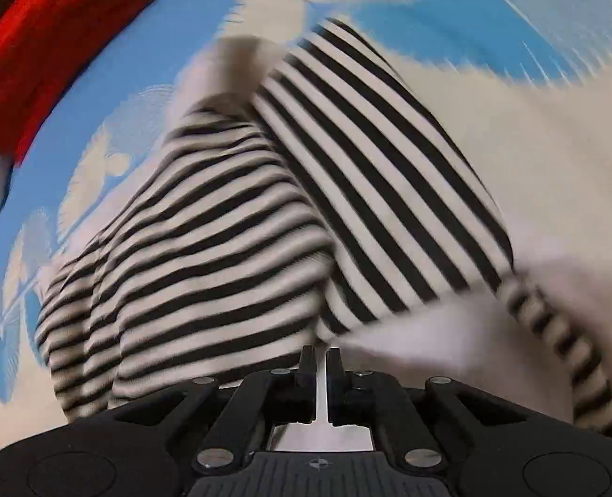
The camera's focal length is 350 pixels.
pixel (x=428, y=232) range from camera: 17.3 cm
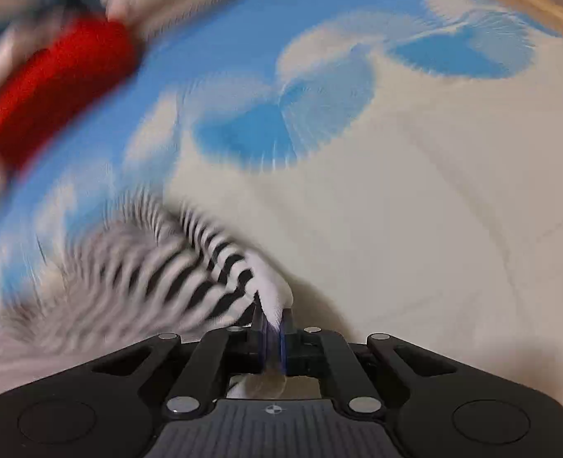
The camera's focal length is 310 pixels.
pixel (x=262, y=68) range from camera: 46.1 cm
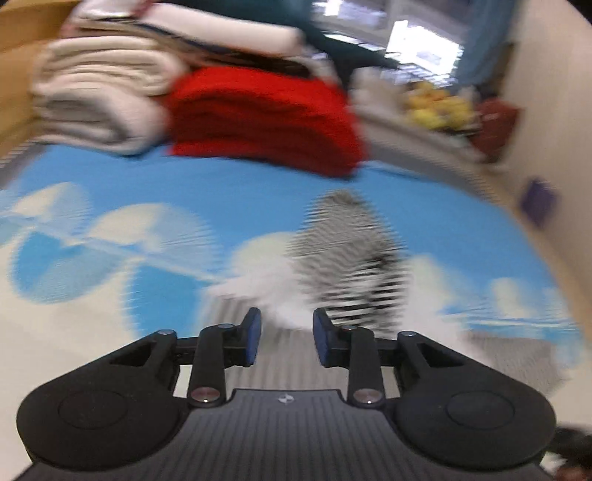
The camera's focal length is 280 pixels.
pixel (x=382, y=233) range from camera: 55.8 cm
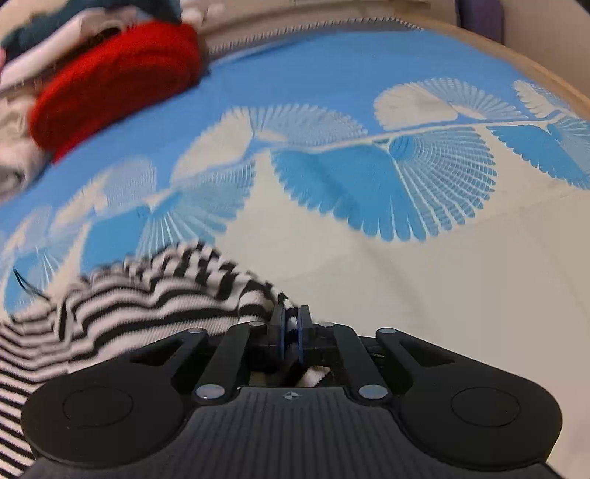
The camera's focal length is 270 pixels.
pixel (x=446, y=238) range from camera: 20.7 cm
